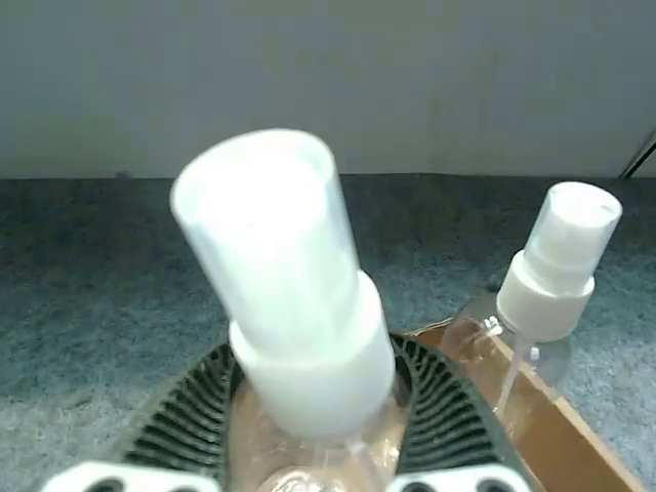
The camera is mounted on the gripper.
<question>Find the real distance, not the image one, between point (558,435) and point (108,437). Report lengths in centimeters. Digits only.</question>
<answer>19.2</answer>
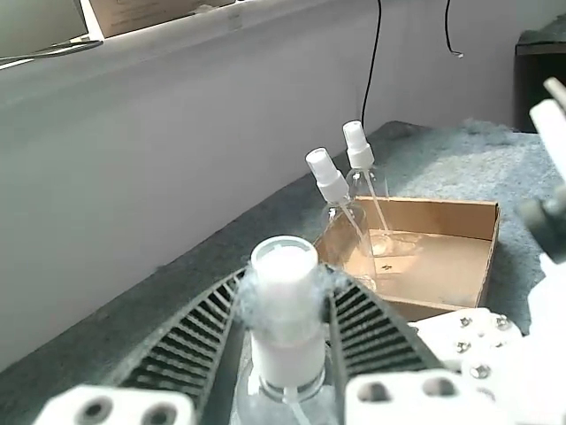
<question>Find the real distance, not the image one, between point (433,99) and point (394,237). Report lengths in centimeters. Digits only.</question>
<answer>51.5</answer>
